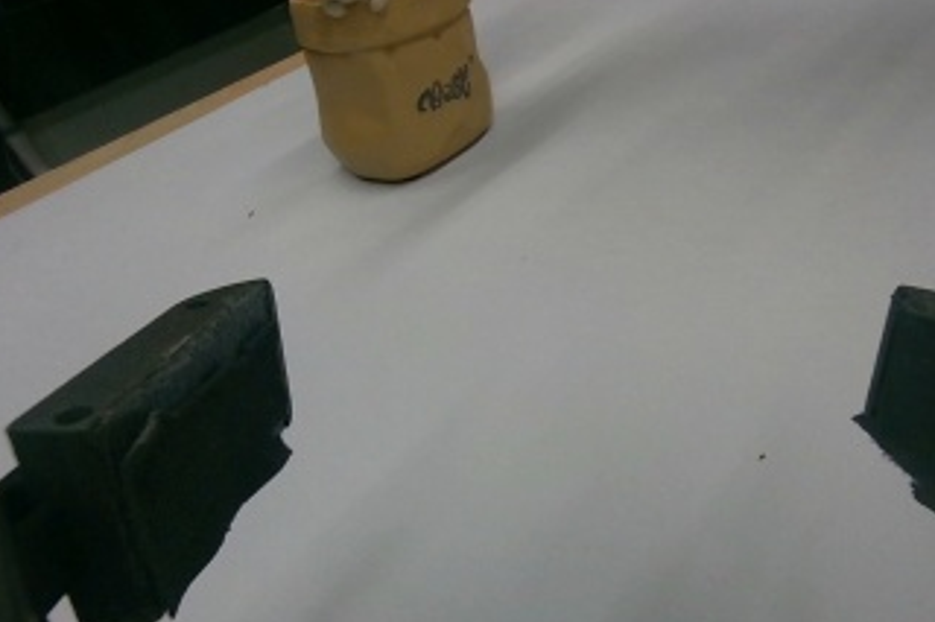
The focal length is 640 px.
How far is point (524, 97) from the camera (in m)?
0.34
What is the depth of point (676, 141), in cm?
28.4
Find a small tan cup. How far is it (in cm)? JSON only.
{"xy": [401, 77], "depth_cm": 26.5}
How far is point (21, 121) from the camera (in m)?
1.31
